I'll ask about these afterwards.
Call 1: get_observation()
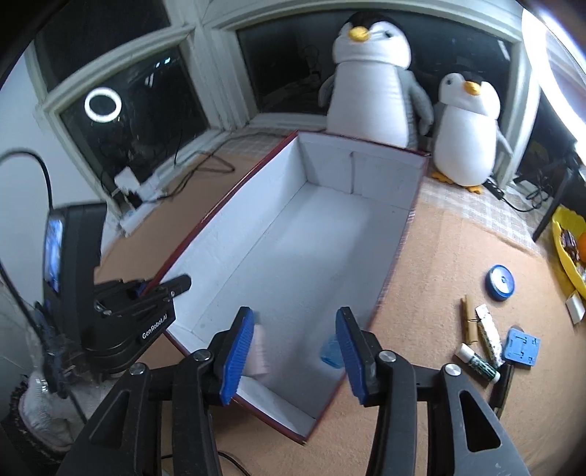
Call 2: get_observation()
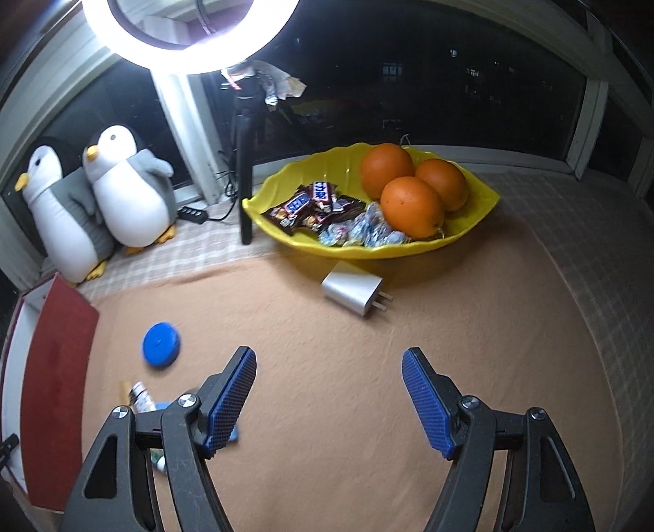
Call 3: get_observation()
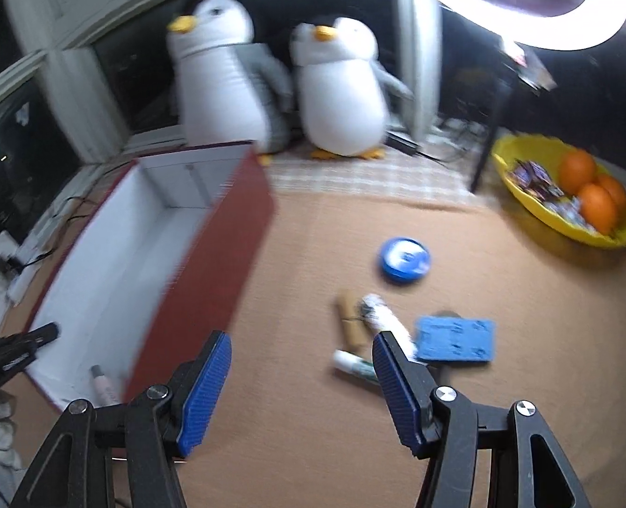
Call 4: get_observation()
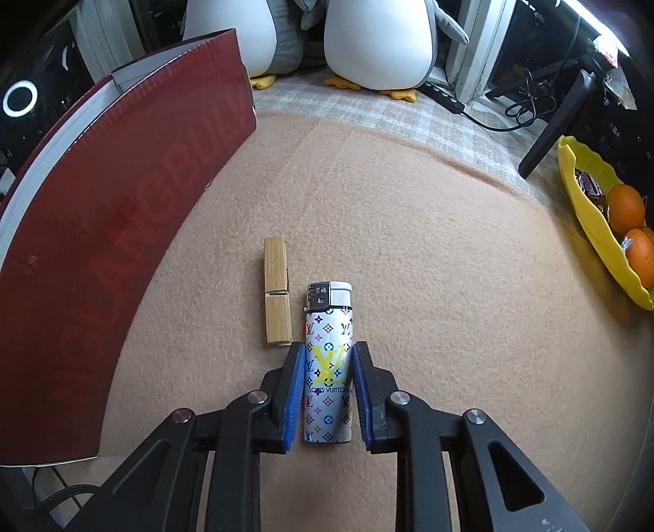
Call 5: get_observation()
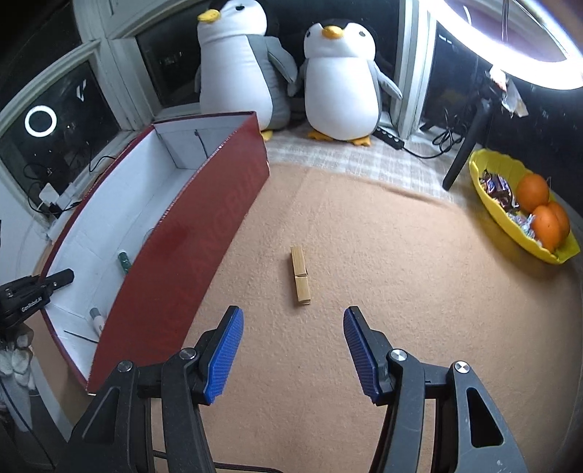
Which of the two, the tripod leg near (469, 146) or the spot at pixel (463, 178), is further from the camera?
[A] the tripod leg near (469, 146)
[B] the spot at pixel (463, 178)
[B]
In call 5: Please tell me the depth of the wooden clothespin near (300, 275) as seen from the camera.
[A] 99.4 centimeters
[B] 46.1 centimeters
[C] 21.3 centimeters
[C]
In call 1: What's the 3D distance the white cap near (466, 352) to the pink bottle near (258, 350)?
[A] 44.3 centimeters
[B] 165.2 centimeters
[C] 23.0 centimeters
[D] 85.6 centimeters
[C]
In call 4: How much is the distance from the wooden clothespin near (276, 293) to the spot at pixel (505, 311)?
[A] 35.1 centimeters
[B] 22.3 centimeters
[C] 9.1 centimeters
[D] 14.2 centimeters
[D]
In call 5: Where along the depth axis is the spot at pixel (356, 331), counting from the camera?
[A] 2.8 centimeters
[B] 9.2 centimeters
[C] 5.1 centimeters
[B]
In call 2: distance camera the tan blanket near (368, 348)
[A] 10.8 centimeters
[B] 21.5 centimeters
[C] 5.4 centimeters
[B]
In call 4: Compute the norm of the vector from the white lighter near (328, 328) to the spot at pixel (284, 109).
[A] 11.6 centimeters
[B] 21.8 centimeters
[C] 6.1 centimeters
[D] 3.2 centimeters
[B]
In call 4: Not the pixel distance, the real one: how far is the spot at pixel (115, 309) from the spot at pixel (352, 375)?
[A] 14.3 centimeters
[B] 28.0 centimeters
[A]
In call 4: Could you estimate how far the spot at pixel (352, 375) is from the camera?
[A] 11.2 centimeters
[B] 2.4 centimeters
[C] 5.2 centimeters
[A]
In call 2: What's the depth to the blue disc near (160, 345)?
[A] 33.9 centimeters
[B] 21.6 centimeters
[B]
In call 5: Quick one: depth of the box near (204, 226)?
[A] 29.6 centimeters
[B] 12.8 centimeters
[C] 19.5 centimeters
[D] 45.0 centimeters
[C]
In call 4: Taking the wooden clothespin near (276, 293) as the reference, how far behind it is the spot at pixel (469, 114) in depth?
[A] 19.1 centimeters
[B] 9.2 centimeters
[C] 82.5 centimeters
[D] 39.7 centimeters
[B]
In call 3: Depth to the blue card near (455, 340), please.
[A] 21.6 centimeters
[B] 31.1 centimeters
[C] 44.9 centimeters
[A]
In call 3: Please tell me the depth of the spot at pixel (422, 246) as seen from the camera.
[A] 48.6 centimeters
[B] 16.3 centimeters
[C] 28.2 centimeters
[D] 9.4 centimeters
[C]
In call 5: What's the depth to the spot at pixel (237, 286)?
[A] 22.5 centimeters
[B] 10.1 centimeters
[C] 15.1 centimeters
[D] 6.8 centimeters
[A]
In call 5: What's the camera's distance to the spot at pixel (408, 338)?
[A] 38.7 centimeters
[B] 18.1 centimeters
[B]
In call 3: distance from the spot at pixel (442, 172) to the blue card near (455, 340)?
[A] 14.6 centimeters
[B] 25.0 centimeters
[B]
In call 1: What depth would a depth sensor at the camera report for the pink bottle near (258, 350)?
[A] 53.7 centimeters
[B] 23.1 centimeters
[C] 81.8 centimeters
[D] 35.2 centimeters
[B]
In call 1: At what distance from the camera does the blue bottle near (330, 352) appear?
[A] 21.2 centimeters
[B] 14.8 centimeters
[A]
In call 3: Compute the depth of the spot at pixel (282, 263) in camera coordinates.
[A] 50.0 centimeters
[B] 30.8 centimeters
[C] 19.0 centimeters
[B]
